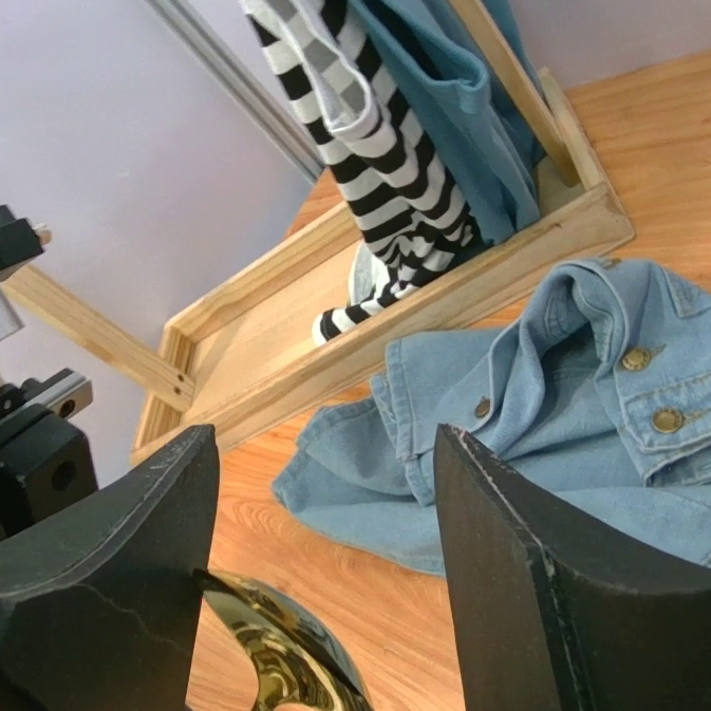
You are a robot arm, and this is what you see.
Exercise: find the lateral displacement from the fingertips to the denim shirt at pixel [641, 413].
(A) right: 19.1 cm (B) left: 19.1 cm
(A) right: 19.1 cm

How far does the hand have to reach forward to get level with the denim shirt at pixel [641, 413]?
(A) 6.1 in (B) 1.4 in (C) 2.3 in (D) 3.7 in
(A) 6.1 in

